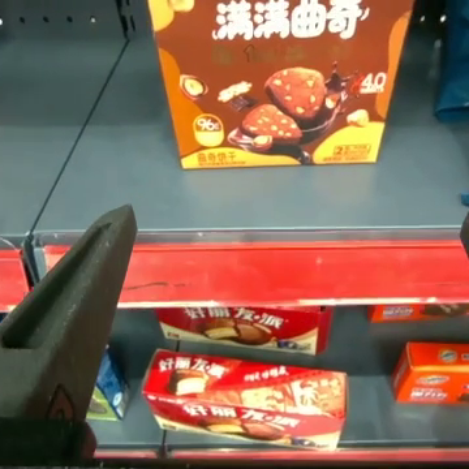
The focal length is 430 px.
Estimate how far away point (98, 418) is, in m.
0.579
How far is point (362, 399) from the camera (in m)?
0.591
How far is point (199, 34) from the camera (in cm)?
21.5
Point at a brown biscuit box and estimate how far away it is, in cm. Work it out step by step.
Pixel: (280, 65)
Opposite edges: (164, 84), (394, 84)
Apparent size = 394 − 164 = 230 px
True size ≈ 12.8 cm
Depth = focal length × true size / apparent size = 430 × 12.8 / 230 = 23.9 cm
